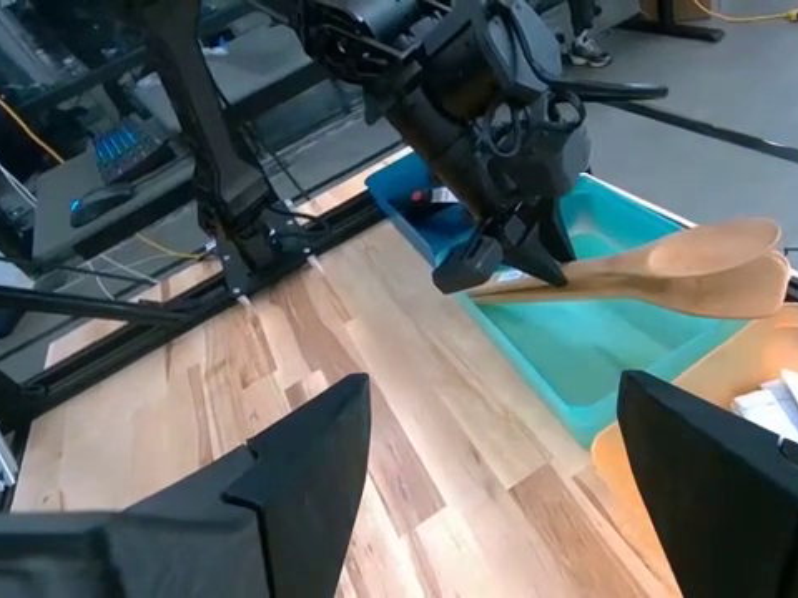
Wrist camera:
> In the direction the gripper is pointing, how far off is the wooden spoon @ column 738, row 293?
Around 25.5cm.
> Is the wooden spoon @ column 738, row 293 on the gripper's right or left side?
Right.
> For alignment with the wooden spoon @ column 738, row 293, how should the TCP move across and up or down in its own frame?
Right: 18.7cm, down: 7.0cm.
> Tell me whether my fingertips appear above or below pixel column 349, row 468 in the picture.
Above.
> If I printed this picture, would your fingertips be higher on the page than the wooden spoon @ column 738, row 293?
No.
